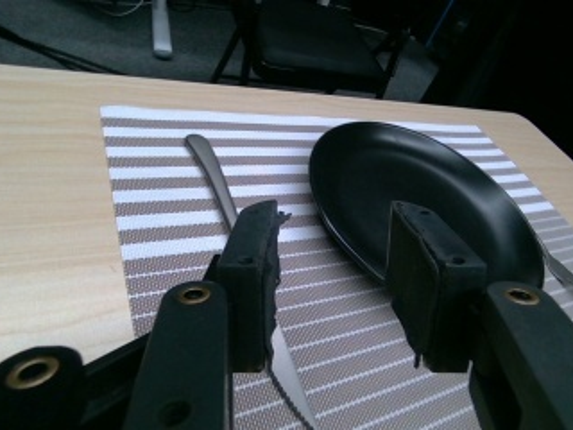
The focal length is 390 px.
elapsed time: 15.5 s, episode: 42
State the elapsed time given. 15.5 s
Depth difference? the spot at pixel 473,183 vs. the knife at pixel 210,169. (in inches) 2.9
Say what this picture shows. A robot gripper is held over a striped placemat with a black plate and a knife on it.
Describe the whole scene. A black plate and a metal knife rest on a grey and white striped placemat on a light wood table, with part of another utensil at the right edge. The two dark jaws of a gripper reach in from the bottom of the view. Behind the table there is a black chair on a dark floor.
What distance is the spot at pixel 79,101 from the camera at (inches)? 12.3
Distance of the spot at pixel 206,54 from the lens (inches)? 66.0
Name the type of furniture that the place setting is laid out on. a light wooden table
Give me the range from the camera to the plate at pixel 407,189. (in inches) 13.8
